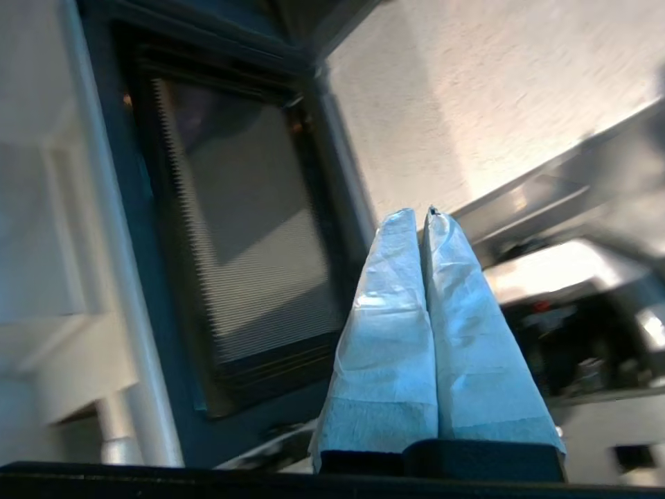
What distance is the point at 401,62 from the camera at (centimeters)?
48 centimetres
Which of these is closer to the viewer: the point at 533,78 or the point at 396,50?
the point at 533,78
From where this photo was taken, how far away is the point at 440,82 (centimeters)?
45 centimetres
